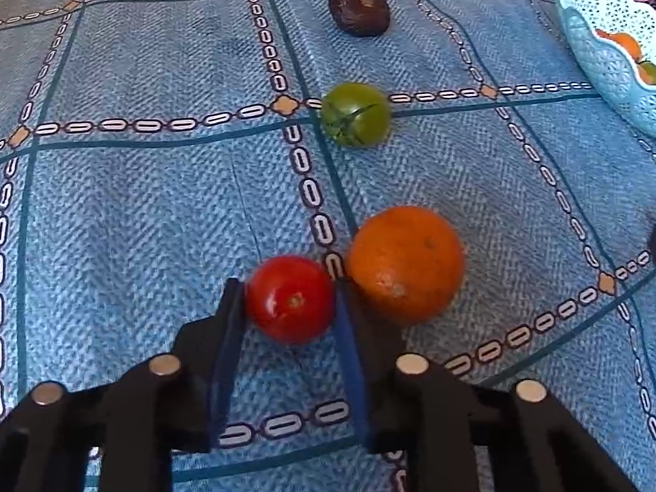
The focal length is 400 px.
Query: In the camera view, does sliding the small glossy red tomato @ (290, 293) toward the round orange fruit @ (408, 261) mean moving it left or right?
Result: right
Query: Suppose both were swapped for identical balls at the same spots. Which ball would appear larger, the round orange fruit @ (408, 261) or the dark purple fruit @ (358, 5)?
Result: the round orange fruit
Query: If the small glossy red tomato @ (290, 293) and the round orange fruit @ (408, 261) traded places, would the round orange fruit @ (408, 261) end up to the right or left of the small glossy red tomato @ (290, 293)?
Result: left
